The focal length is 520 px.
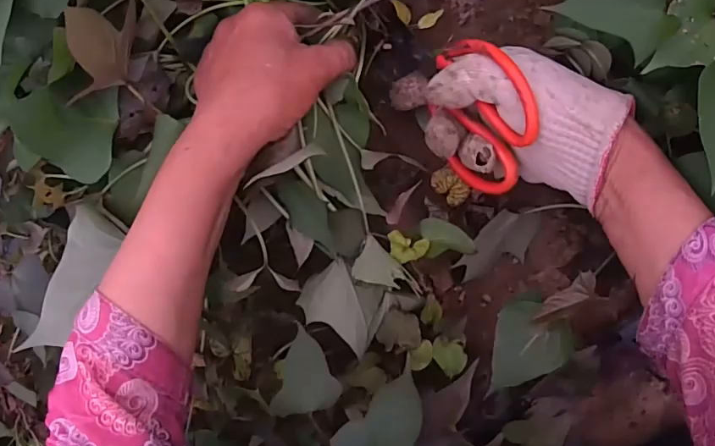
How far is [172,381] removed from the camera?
0.265m

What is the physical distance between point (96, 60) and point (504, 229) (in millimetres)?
290

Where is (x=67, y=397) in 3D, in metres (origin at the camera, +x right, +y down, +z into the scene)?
(-0.156, 0.091, 0.235)

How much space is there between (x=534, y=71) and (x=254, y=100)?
15.3cm

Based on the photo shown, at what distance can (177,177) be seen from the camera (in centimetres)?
26.2

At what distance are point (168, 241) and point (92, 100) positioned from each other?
4.83 inches

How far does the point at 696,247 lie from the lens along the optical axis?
8.83 inches

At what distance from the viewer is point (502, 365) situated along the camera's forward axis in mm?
323

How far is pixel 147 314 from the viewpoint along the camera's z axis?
0.825 ft

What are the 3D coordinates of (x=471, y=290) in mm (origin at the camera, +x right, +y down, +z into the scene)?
(92, 55, 413)

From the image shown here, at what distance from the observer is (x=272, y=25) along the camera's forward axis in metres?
0.277

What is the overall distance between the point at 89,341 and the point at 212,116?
0.137 meters

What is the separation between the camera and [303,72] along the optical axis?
0.933 ft

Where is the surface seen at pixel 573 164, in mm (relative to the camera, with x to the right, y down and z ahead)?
(121, -33, 274)

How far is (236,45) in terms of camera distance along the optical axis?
276 mm

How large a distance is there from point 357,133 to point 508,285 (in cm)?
18.2

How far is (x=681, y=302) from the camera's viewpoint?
0.745 ft
